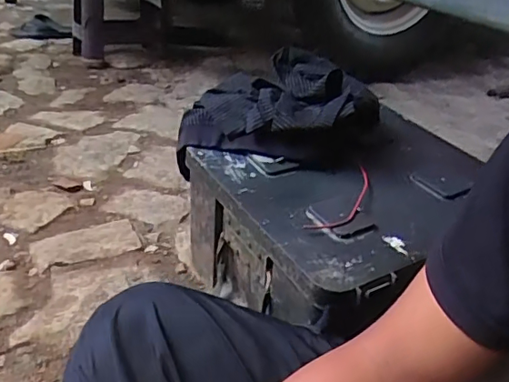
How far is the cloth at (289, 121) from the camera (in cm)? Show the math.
Opposite edges: (179, 129), (379, 101)
True size ≈ 30.7 cm
Size in the image = √((379 - 179)² + (129 - 101)²) = 202 px
Focal length ≈ 530 px
Depth = focal length × true size / size in the image = 530 × 30.7 / 202 = 80.5 cm
